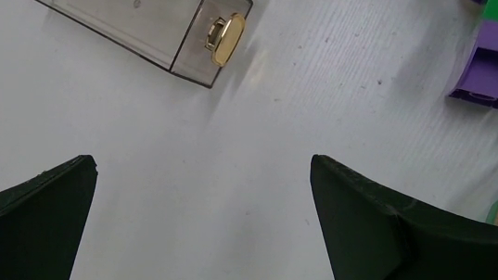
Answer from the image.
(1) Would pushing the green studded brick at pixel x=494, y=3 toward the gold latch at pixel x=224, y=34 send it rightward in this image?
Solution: no
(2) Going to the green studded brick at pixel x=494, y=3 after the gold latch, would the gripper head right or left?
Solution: right
